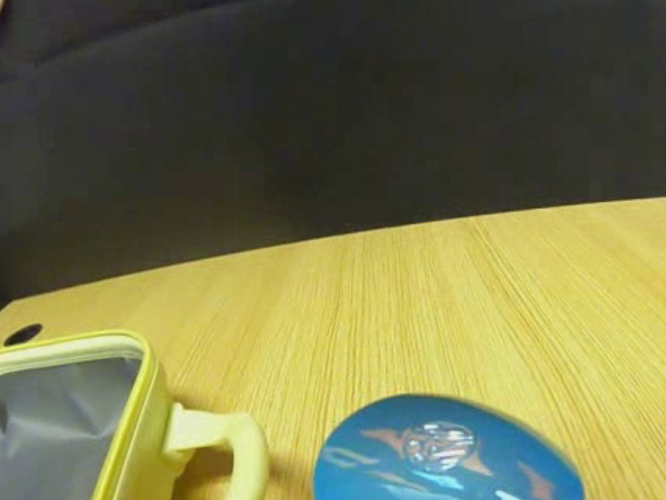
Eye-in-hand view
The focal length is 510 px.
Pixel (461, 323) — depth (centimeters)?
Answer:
35.4
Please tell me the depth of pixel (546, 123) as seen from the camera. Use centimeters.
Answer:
50.6
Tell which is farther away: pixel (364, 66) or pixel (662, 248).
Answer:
pixel (364, 66)
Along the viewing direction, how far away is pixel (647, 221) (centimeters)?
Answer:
47.3
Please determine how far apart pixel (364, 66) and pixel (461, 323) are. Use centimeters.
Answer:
31.7
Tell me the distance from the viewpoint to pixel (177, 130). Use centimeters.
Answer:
53.3
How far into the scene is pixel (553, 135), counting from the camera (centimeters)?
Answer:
51.2
